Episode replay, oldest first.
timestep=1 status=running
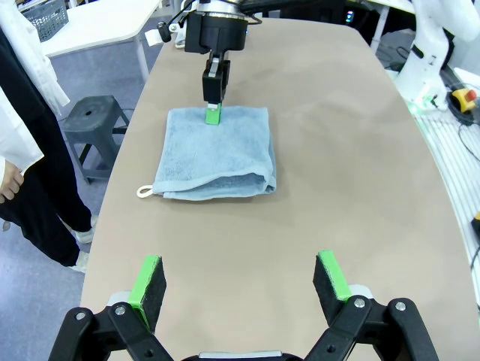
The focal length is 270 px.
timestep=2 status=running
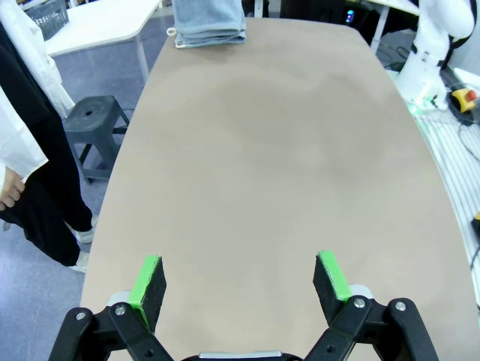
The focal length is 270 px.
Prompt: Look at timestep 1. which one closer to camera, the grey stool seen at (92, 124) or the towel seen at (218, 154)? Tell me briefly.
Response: Closer: the towel

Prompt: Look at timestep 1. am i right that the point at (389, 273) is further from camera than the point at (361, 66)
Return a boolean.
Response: False

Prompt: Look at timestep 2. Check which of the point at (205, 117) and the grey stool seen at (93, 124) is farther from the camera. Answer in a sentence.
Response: The grey stool seen at (93, 124) is the farther one.

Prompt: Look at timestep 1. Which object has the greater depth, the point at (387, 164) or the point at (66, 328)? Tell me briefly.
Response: The point at (387, 164).

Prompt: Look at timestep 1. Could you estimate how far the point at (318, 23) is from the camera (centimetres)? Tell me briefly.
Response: About 75.4 cm.

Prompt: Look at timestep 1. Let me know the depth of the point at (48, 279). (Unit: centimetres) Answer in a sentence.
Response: The camera is 113.7 cm from the point at (48, 279).

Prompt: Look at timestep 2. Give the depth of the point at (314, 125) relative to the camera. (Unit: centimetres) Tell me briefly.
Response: Somewhere near 48.1 cm.

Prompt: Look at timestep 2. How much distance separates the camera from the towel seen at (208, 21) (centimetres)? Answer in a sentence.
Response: The camera is 58.6 cm from the towel seen at (208, 21).

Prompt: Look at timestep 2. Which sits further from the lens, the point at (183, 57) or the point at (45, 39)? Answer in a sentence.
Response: The point at (45, 39) is deeper.

